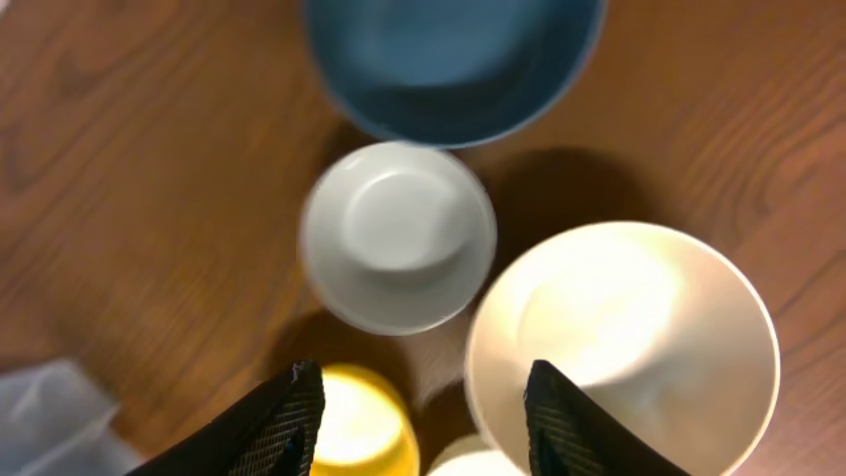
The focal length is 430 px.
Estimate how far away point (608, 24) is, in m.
0.28
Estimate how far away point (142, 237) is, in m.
0.34
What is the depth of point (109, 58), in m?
0.33
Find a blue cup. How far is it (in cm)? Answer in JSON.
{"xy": [444, 70], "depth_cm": 29.8}
